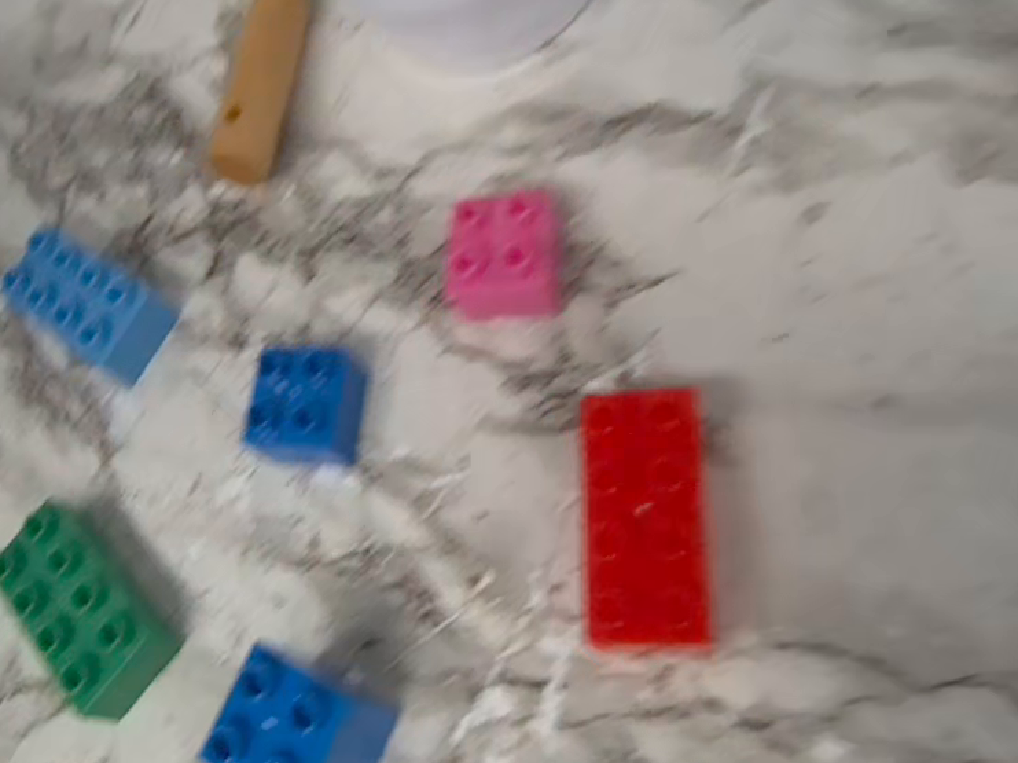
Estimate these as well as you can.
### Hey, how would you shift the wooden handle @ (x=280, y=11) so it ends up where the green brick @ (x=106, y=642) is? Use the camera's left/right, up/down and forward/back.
left: 1.7 inches, down: 8.1 inches and back: 2.9 inches

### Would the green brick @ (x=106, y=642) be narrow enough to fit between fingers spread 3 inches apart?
yes

